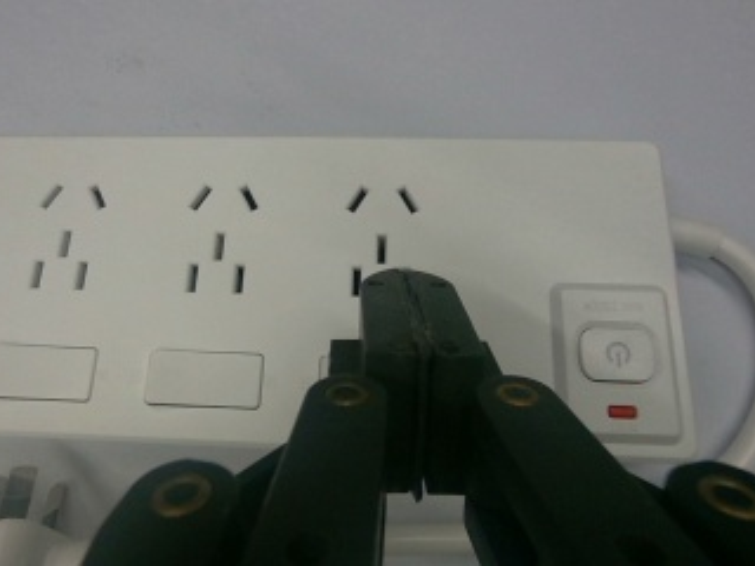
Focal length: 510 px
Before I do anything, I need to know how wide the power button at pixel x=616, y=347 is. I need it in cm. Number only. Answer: 1.8
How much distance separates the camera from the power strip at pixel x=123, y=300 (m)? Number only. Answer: 0.137
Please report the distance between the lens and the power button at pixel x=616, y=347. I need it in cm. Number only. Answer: 12.5
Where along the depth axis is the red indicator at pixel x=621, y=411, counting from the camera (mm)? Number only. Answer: 122
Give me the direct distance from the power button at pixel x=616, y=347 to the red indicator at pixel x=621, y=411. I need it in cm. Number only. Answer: 1.5
